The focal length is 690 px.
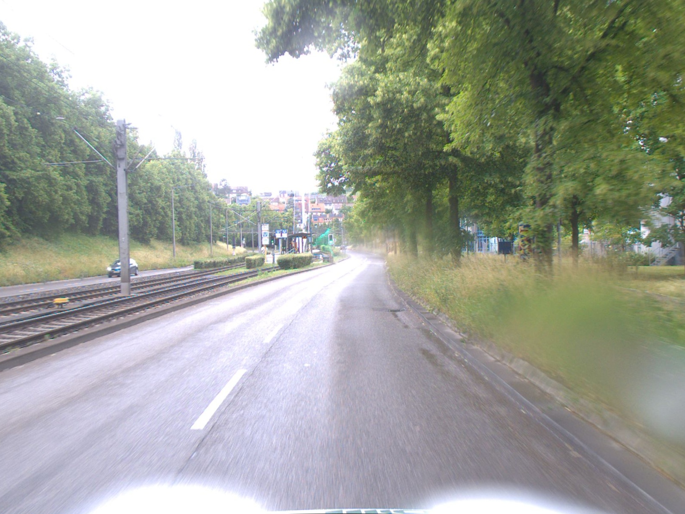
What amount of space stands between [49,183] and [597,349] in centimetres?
5428

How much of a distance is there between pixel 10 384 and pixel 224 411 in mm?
3108

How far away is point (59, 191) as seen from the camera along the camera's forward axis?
180 ft

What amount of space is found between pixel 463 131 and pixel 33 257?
44.3m

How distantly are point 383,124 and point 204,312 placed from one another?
674 centimetres

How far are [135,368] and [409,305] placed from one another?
12100 mm

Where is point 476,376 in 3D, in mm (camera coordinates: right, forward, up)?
(1715, 8824, -1457)

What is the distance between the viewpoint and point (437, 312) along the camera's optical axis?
53.4ft

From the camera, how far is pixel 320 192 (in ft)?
103

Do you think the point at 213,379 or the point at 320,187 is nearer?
the point at 213,379

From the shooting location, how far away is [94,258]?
64376 millimetres

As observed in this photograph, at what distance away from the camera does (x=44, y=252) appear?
5493 centimetres

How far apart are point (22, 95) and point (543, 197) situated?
57994mm

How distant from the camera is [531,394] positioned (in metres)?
7.35

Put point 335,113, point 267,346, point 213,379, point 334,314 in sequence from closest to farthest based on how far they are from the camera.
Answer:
point 213,379 → point 267,346 → point 334,314 → point 335,113

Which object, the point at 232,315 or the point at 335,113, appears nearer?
the point at 232,315

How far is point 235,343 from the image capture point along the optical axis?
11.9 m

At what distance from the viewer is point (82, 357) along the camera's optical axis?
10527 mm

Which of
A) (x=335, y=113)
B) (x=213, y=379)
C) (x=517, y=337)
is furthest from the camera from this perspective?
(x=335, y=113)

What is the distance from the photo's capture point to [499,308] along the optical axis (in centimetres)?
1041

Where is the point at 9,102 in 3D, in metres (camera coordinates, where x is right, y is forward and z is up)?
(-26.03, 54.05, 11.55)

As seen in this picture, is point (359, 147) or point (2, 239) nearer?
point (359, 147)

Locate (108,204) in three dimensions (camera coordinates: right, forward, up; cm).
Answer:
(-2540, 7492, 539)
